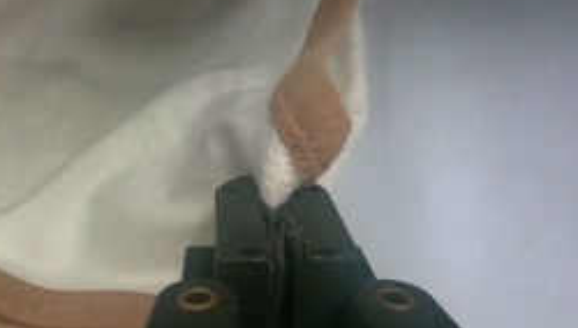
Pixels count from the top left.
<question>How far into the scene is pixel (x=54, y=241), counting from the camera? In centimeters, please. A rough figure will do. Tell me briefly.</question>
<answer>Roughly 12 cm from the viewpoint.</answer>
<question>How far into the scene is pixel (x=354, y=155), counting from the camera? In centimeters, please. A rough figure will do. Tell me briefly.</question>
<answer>Roughly 15 cm from the viewpoint.</answer>
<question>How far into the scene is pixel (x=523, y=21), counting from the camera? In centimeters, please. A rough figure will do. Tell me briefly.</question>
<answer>Roughly 17 cm from the viewpoint.</answer>
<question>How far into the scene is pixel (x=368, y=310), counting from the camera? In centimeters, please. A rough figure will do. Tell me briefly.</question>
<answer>Roughly 7 cm from the viewpoint.</answer>
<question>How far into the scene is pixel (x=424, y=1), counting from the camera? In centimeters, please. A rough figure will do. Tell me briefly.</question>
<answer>Roughly 18 cm from the viewpoint.</answer>
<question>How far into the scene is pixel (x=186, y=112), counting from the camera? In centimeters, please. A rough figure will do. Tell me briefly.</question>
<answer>Roughly 14 cm from the viewpoint.</answer>
